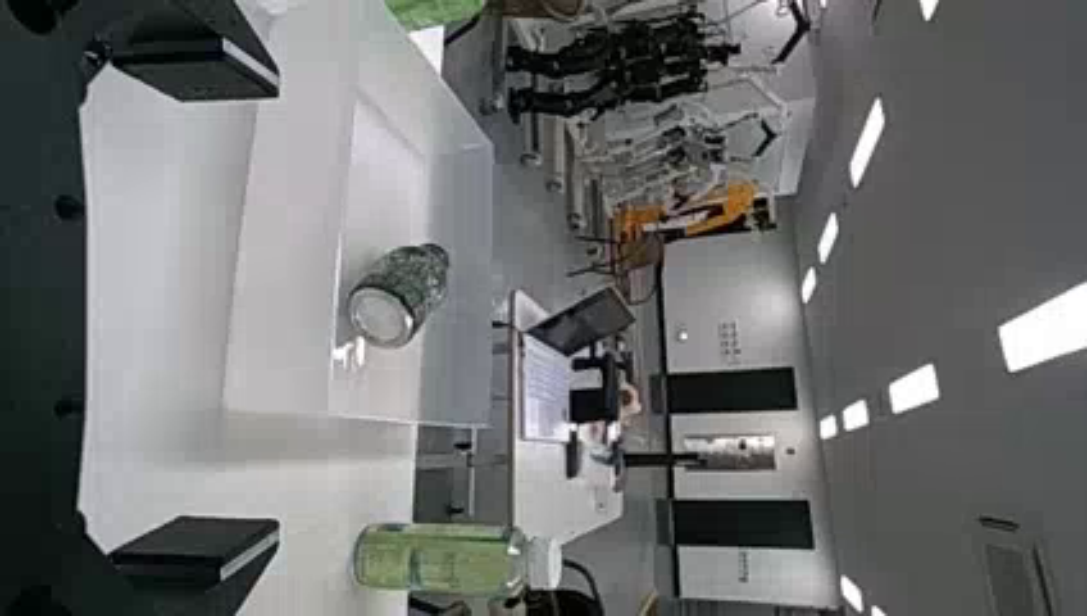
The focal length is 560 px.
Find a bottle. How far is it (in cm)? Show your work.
Location: (457, 558)
Edge pixels: (357, 551), (559, 566)
Size in the image = √((559 - 357)² + (566 - 551)²) = 203 px
Actual size ≈ 17.9 cm
Distance = focal length · actual size / size in the image = 560 · 17.9 / 203 = 49.4 cm
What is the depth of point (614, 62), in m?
3.15
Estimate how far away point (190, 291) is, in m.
0.35
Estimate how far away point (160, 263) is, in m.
0.34
